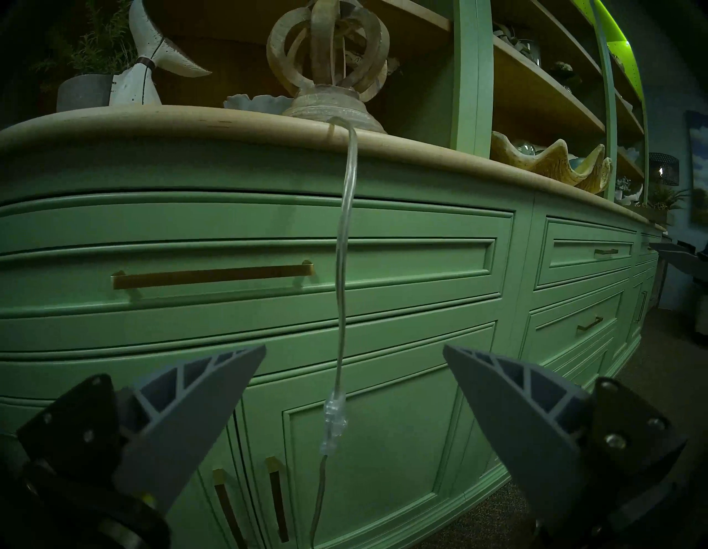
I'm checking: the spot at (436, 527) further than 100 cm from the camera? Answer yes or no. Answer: no
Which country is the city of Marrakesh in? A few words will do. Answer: It's in Morocco.
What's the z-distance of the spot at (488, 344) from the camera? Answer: around 43.8 cm
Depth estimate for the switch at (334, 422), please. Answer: around 21.8 cm
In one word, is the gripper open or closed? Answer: Open
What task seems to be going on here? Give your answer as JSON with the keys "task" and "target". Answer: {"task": "reaching toward a hanging cord, perhaps to grasp it or work its inline switch", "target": "clear cord with an inline piece"}
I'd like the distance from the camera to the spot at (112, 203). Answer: around 17.6 cm
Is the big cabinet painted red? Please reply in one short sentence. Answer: No, the cabinet is painted green.
